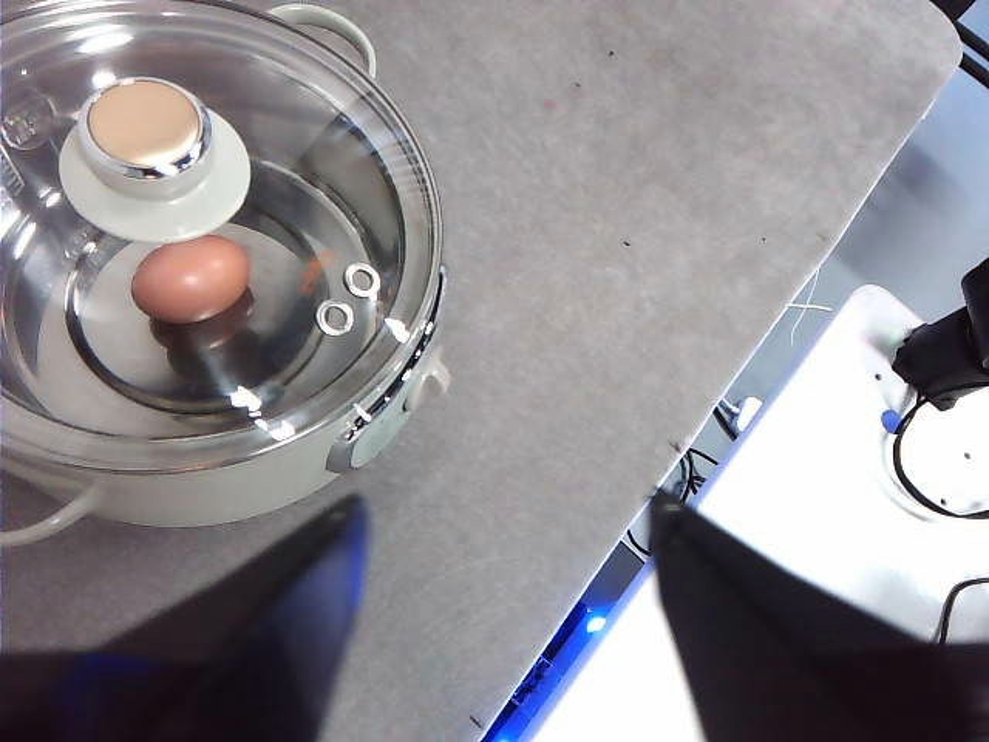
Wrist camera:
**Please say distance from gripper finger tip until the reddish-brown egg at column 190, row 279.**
Roughly 27.8 centimetres.

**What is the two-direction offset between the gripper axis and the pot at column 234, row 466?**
11.1 centimetres left, 6.5 centimetres down.

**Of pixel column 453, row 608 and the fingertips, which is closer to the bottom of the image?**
Pixel column 453, row 608.

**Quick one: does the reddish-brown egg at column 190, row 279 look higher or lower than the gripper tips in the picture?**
Higher.

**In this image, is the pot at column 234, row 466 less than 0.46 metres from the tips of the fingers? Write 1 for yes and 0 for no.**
1

